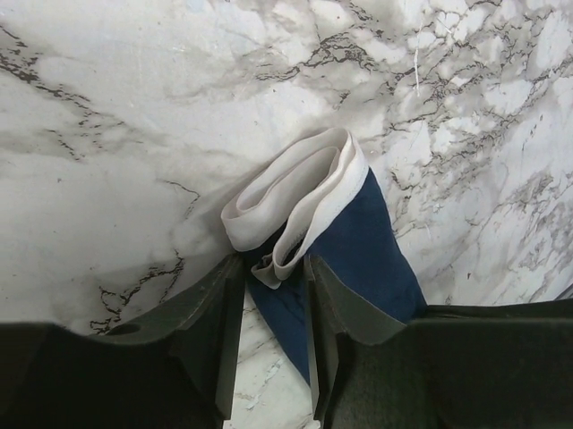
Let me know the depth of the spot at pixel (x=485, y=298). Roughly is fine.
Approximately 35 centimeters.

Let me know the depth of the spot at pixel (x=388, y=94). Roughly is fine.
Approximately 18 centimeters.

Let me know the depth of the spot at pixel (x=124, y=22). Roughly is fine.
Approximately 10 centimeters.

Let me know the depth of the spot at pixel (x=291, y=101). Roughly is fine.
Approximately 15 centimeters.

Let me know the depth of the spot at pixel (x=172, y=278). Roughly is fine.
Approximately 14 centimeters.

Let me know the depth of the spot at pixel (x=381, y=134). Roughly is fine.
Approximately 19 centimeters.

